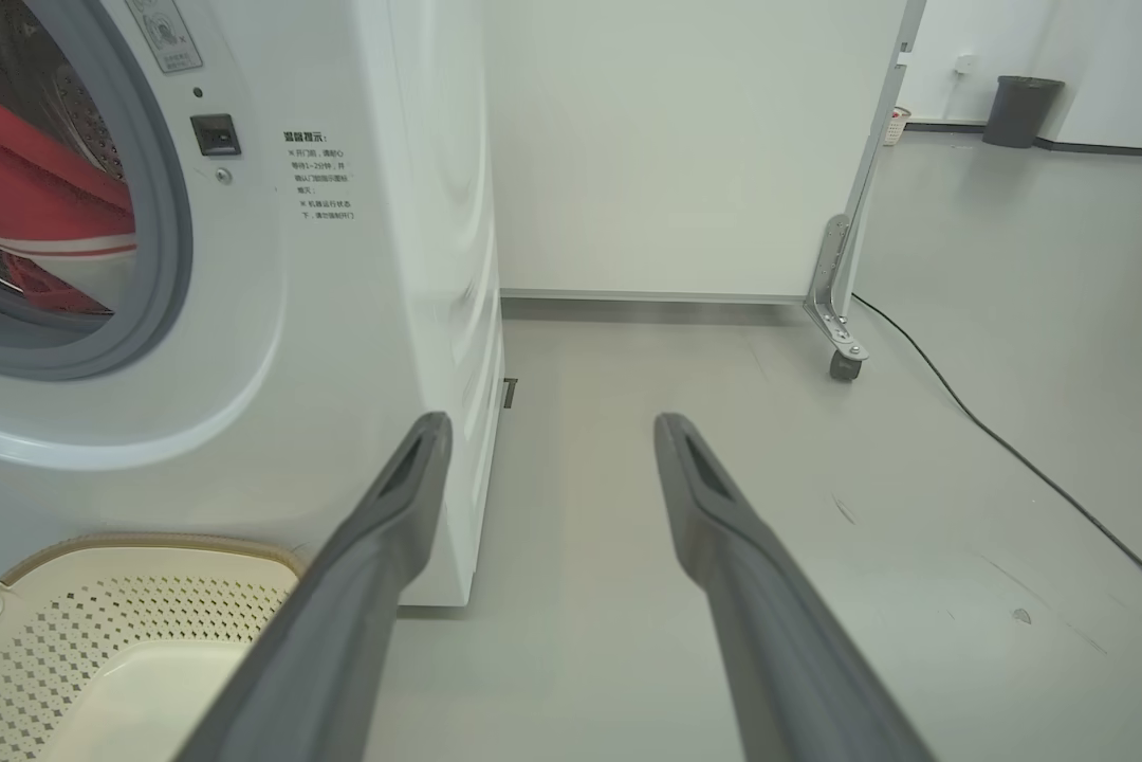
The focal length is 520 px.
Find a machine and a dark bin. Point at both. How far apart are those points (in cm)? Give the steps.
Machine: pixel (363, 318), depth ≈ 31.7 cm
Dark bin: pixel (1018, 106), depth ≈ 204.3 cm
Difference in the image plane ≈ 245.8 cm
Depth difference = 204.3 − 31.7 = 172.6 cm
Straight-line distance = √(difference in the image plane² + depth difference²) = √(245.8² + 172.6²) = 300.3 cm
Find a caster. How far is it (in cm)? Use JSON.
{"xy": [837, 360], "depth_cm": 85.2}
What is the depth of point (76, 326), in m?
0.385
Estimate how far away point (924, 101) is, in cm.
233.3
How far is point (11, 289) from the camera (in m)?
0.411
